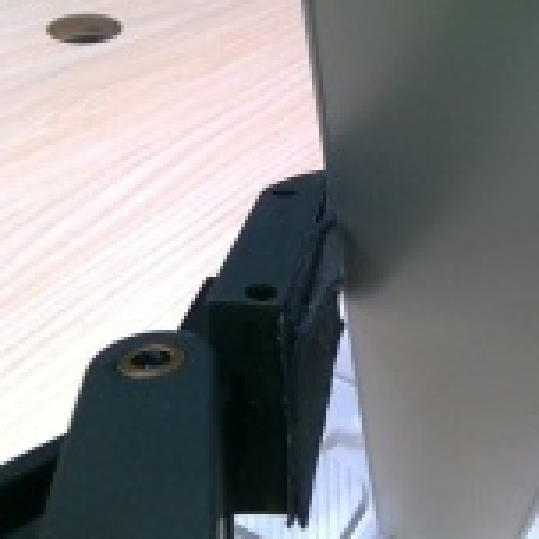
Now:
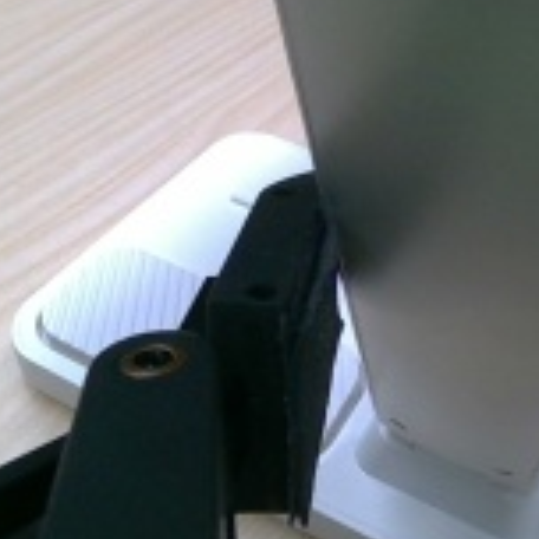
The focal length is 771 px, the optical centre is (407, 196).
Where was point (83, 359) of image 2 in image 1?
hidden
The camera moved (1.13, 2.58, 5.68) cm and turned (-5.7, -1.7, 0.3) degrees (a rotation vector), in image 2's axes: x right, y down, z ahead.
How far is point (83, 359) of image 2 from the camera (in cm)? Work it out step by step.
Same point in image 1: hidden, so can't triangulate
Depth ≈ 20.5 cm
